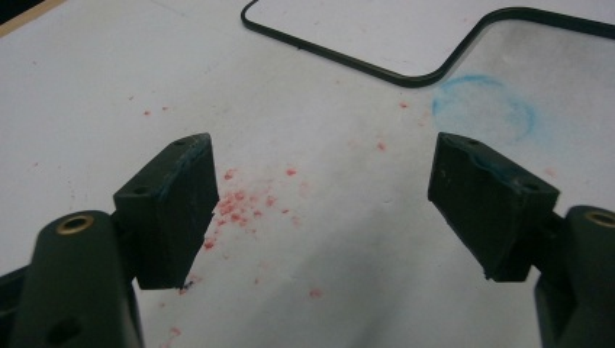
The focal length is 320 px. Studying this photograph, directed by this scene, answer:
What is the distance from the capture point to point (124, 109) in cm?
20.6

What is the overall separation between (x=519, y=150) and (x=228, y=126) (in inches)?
5.76

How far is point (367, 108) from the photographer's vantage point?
0.169 m

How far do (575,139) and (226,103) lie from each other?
0.177 metres

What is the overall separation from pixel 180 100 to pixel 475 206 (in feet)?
0.586

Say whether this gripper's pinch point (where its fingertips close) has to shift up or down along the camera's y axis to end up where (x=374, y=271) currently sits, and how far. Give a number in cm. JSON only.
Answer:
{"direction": "down", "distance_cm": 4.3}

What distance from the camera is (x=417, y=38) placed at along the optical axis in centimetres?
18.6

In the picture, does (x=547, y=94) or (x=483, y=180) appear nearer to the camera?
(x=483, y=180)

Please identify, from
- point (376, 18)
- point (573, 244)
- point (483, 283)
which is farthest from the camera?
point (376, 18)

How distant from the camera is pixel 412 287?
4.62 inches

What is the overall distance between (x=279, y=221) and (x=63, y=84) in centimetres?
21.4

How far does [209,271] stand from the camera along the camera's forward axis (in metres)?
0.135

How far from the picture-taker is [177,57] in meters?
0.227

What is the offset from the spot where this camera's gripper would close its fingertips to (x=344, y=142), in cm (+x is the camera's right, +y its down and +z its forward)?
(1.4, -1.1, 5.1)

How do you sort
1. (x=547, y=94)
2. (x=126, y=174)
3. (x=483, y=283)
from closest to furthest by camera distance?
(x=483, y=283) < (x=547, y=94) < (x=126, y=174)

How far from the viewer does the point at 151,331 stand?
0.126 m

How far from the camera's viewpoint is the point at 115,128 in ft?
0.647

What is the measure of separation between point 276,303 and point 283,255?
0.063ft

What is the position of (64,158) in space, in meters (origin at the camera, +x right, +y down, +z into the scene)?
(-0.149, -0.009, 0.191)

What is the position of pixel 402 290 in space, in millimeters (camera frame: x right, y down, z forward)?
(35, 44, 118)

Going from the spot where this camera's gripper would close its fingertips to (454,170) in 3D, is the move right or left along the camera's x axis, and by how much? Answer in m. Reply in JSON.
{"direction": "right", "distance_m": 0.041}

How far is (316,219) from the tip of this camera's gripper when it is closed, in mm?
40

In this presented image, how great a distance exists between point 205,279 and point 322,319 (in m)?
0.053

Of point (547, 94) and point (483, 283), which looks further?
point (547, 94)

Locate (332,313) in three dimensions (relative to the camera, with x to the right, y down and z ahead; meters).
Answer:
(0.009, 0.052, 0.118)

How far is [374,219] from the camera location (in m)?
0.134
